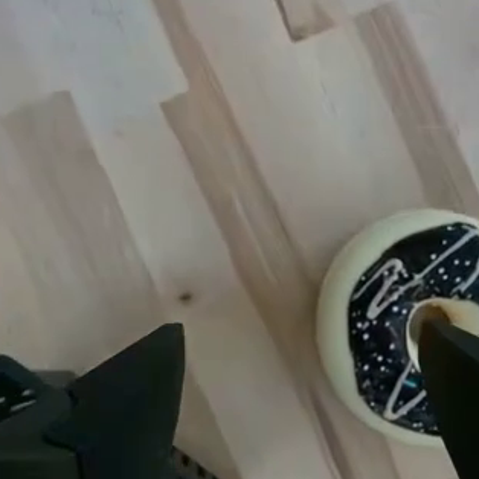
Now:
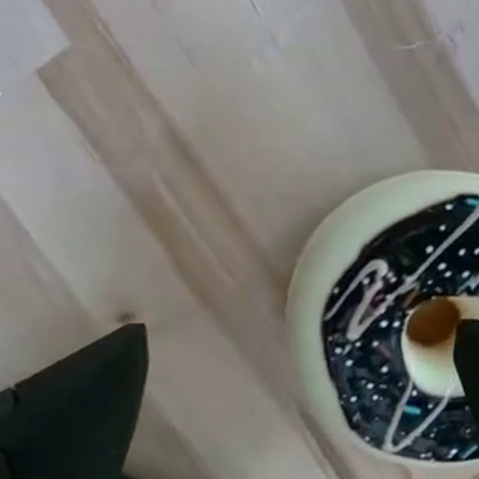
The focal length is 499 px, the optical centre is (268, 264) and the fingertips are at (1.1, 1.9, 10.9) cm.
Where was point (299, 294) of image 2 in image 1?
[331, 284]
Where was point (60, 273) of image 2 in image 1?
[141, 254]
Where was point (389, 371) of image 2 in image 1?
[395, 349]
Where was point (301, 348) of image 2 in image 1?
[327, 327]
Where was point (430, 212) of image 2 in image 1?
[436, 231]
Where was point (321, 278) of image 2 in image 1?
[352, 270]
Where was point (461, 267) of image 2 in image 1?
[455, 273]
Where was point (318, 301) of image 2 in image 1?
[348, 286]
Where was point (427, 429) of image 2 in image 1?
[421, 402]
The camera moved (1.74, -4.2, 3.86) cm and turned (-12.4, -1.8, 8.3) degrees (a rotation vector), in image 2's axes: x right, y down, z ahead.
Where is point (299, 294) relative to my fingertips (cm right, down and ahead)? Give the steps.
Match in image 1: (331, 284)
Lens distortion: small
With the camera's turn undone = (331, 284) rotated by (12.4, 1.8, -8.3) degrees = (343, 165)
Parallax in y = 165 - 294 = -129 px
Pixels from centre = 165 - 264 = -99 px
Depth = (focal length * move down - pixels from centre * move ahead) / parallax = (499 * (-4.2) - (-99) * 3.86) / (-129) = (-2095.8 - (-382.14)) / (-129) = -1713.66 / (-129) = 13.3 cm
Right of the camera = (x - centre x) * depth / focal length = (299 - 268) * 13.3 / 499 = 0.8 cm
Down from the camera = (y - centre y) * depth / focal length = (294 - 264) * 13.3 / 499 = 0.8 cm
Offset = (right, down, depth) - fingertips = (0.8, 0.8, 13.3) - (1.1, 1.9, 10.9) = (-0.3, -1.1, 2.4) cm
Between the fingers? no
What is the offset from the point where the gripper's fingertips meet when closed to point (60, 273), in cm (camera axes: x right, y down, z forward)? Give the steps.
Match in image 1: (141, 254)
Lens distortion: small
With the camera's turn undone = (141, 254) rotated by (12.4, 1.8, -8.3) degrees = (147, 163)
Parallax in y = 163 - 273 = -110 px
Pixels from centre = 163 - 264 = -101 px
Depth = (focal length * move down - pixels from centre * move ahead) / parallax = (499 * (-4.2) - (-101) * 3.86) / (-110) = (-2095.8 - (-389.86)) / (-110) = -1705.94 / (-110) = 15.5 cm
Right of the camera = (x - centre x) * depth / focal length = (60 - 268) * 15.5 / 499 = -6.5 cm
Down from the camera = (y - centre y) * depth / focal length = (273 - 264) * 15.5 / 499 = 0.3 cm
Offset = (right, down, depth) - fingertips = (-6.5, 0.3, 15.5) - (1.1, 1.9, 10.9) = (-7.6, -1.6, 4.6) cm
Between the fingers? no
